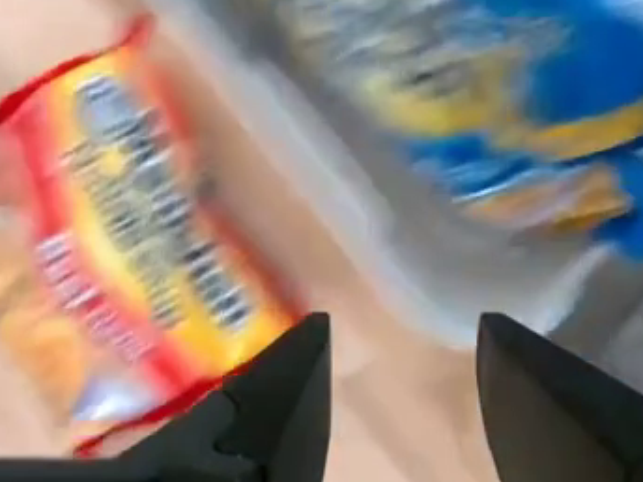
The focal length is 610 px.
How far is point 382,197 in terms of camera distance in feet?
0.72

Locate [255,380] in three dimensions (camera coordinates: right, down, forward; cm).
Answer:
(-0.8, 1.8, 7.7)

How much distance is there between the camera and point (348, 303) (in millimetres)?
228

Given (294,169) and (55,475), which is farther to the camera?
(294,169)

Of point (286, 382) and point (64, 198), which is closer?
point (286, 382)

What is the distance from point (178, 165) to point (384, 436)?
5.03 inches

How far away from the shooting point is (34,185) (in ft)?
0.69

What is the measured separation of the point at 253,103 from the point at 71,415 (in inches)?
5.20

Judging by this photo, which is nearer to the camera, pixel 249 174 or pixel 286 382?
pixel 286 382

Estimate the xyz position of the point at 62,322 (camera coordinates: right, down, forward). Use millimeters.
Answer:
(-91, 29, 217)

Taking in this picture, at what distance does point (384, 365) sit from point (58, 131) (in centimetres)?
14.2

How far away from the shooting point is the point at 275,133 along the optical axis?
8.81 inches

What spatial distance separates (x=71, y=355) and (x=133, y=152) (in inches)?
3.04

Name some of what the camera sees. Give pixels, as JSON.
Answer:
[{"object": "blue packet", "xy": [565, 85]}]

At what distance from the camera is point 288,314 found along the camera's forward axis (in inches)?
8.48

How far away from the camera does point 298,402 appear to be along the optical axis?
0.07 m

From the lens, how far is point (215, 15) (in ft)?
0.72

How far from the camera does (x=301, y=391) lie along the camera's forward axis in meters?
0.07
